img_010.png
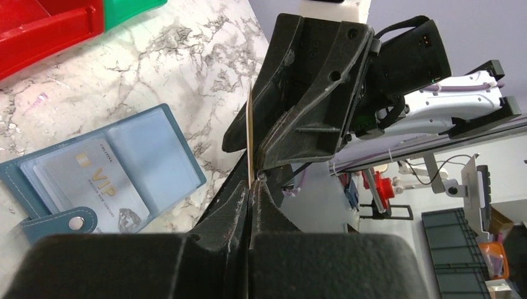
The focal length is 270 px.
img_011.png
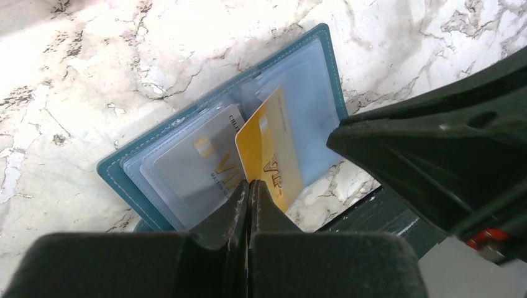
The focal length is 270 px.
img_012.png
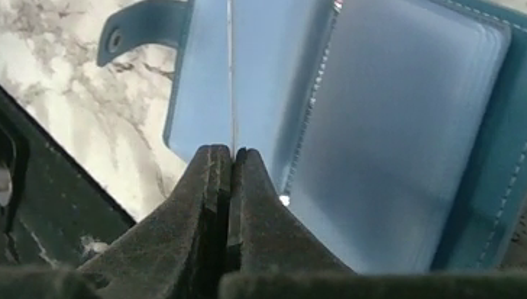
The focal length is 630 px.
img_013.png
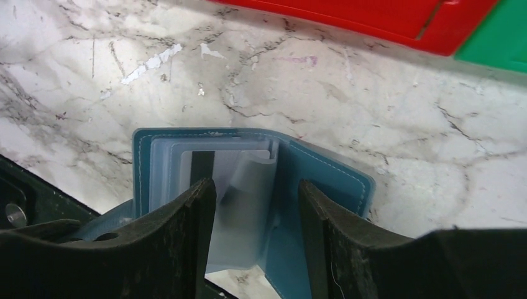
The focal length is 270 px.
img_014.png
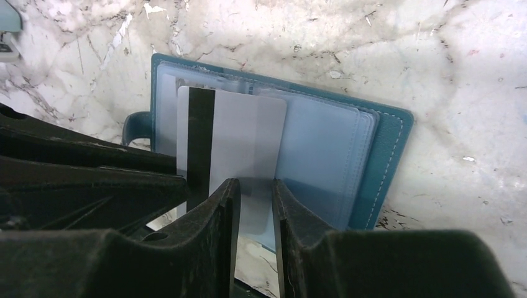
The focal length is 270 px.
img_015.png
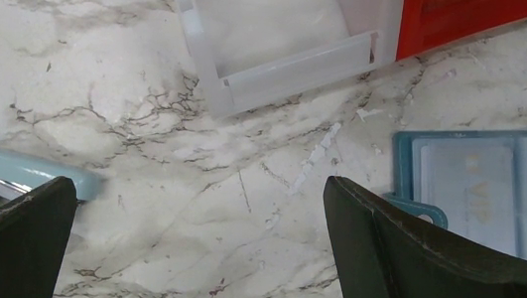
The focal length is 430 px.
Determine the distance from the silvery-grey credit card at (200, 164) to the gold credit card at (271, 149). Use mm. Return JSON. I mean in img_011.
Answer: {"value_mm": 42}
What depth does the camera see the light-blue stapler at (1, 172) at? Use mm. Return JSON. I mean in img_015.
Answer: {"value_mm": 247}
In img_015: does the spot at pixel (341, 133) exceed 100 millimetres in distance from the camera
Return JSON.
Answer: {"value": true}
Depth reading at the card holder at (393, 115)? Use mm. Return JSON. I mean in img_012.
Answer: {"value_mm": 170}
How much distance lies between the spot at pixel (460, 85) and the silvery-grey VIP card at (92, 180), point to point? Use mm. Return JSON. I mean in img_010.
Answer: {"value_mm": 466}
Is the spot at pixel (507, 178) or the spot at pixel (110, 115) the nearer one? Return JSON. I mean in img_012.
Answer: {"value": "spot at pixel (507, 178)"}
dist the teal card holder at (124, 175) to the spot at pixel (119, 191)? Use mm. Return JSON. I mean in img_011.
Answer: {"value_mm": 10}
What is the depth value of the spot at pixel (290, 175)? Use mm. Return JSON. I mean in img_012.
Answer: {"value_mm": 215}
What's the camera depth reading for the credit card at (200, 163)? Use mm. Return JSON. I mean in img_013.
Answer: {"value_mm": 154}
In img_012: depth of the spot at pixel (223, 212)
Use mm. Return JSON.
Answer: {"value_mm": 104}
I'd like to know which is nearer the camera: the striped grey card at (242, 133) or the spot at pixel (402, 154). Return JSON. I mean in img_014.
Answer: {"value": "spot at pixel (402, 154)"}
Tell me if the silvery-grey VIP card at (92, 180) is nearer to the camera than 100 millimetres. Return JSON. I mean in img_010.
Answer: {"value": false}
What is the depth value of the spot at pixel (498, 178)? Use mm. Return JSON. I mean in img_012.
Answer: {"value_mm": 148}
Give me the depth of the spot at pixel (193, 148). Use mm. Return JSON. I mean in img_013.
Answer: {"value_mm": 149}
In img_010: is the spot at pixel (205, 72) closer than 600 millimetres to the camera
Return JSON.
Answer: {"value": true}
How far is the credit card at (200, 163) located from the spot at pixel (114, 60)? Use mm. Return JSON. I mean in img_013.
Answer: {"value_mm": 114}
